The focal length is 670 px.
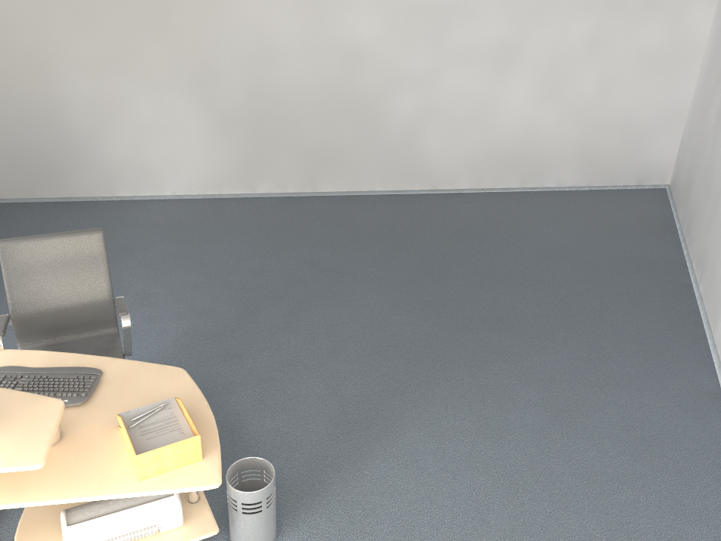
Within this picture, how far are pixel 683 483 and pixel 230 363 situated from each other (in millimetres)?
2624

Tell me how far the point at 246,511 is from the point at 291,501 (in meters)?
0.43

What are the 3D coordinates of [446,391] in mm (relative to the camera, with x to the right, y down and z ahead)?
(517, 723, 4024)

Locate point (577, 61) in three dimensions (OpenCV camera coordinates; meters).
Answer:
(2.14, -2.06, 6.58)

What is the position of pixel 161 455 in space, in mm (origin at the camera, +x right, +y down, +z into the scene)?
(-687, 639, 2324)

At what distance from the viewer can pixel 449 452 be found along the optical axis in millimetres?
3556

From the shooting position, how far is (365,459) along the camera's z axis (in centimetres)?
349

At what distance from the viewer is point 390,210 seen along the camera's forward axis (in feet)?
21.3

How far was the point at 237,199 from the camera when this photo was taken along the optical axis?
658 centimetres

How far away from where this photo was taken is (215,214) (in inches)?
245

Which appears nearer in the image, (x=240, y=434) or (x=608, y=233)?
(x=240, y=434)

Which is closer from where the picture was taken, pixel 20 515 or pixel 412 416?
pixel 20 515

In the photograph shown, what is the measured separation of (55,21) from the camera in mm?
5665

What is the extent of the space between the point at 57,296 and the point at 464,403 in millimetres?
2294

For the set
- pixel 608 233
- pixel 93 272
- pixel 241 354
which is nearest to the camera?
pixel 93 272

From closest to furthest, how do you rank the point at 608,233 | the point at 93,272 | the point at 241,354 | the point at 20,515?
the point at 20,515 → the point at 93,272 → the point at 241,354 → the point at 608,233

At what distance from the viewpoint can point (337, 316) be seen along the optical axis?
15.5 ft

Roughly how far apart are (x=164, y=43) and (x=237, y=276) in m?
2.30

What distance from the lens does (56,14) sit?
18.5 ft

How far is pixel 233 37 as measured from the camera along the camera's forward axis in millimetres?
5958

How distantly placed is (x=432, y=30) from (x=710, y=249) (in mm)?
3089

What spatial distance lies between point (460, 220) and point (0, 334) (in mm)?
4289

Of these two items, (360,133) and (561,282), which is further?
(360,133)
